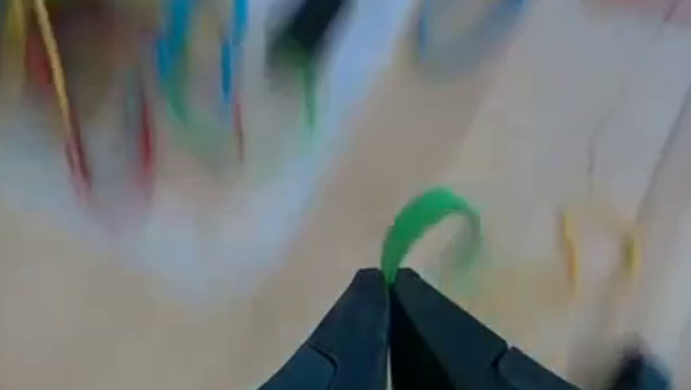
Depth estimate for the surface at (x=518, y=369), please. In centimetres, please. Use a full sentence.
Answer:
In this image, the depth of the surface at (x=518, y=369) is roughly 6.9 centimetres.
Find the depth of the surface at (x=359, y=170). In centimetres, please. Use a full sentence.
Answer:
Measured from the camera, the surface at (x=359, y=170) is 26.4 centimetres away.
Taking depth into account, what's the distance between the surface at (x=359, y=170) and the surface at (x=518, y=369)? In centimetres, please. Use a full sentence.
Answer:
Measured in 3D, the distance from the surface at (x=359, y=170) to the surface at (x=518, y=369) is 19.8 centimetres.
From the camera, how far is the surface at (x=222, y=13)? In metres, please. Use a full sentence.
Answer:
The estimated depth of the surface at (x=222, y=13) from the camera is 0.260 metres.
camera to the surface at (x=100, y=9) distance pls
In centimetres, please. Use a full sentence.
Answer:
The distance between the lens and the surface at (x=100, y=9) is 24.9 centimetres.
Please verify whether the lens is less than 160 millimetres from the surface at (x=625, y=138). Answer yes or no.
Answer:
no
